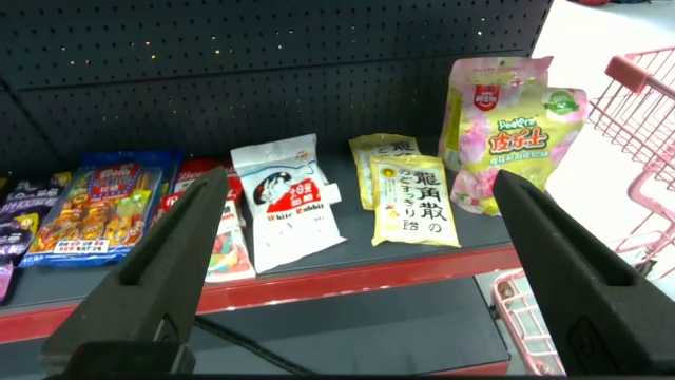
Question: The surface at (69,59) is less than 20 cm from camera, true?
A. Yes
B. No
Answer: B. No

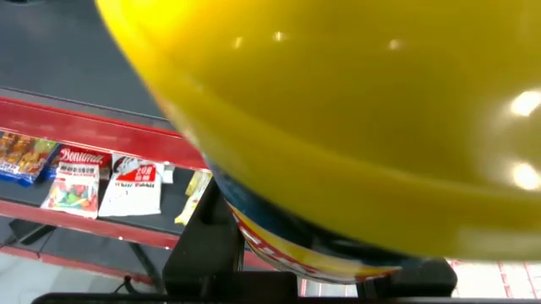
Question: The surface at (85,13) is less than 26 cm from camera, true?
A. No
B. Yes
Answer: A. No

